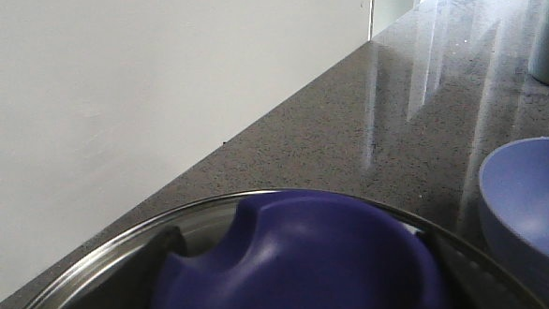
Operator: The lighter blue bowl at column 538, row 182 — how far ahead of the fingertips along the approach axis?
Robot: approx. 9.7 inches
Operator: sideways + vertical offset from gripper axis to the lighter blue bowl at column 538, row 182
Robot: right 7.9 inches, down 4.1 inches
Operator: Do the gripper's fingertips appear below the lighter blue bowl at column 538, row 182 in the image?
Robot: yes
